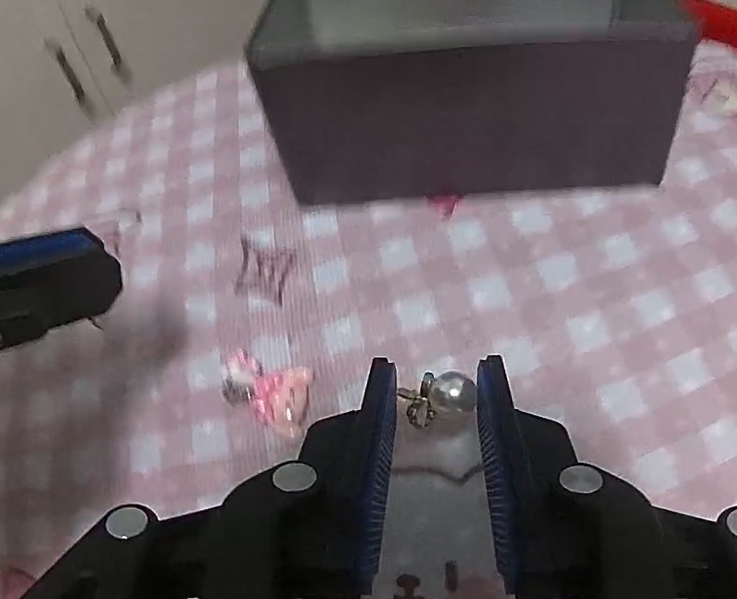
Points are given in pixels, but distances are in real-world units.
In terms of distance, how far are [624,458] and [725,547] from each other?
3.17 inches

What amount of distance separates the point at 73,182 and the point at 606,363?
0.834ft

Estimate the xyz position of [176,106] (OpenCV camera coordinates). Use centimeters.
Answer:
(-10.4, -9.8, 26.7)

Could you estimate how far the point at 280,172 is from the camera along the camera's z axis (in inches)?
8.80

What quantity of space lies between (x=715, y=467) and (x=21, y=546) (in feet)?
0.732

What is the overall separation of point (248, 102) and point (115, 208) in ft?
0.273

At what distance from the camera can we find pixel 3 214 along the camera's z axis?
0.819 feet

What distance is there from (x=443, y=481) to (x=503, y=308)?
0.058 m

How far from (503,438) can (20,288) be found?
0.111 metres

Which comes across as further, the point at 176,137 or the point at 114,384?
the point at 176,137

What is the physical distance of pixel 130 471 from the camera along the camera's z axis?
162mm

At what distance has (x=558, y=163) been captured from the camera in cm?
17.9

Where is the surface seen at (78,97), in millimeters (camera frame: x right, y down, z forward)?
(-400, -256, 636)

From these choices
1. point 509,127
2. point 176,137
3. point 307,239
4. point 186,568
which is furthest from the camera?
point 176,137

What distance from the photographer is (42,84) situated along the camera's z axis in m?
0.580

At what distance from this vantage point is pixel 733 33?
82.5 cm

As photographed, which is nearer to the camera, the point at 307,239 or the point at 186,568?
the point at 186,568

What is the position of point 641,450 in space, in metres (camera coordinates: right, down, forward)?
(0.075, 0.044, 0.137)

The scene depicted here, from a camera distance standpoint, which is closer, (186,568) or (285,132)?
(186,568)

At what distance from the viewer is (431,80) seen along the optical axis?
0.154 m

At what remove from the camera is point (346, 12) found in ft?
0.745

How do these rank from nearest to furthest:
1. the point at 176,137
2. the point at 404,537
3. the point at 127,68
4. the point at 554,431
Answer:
the point at 554,431 < the point at 404,537 < the point at 176,137 < the point at 127,68

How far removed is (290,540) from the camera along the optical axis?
75 millimetres
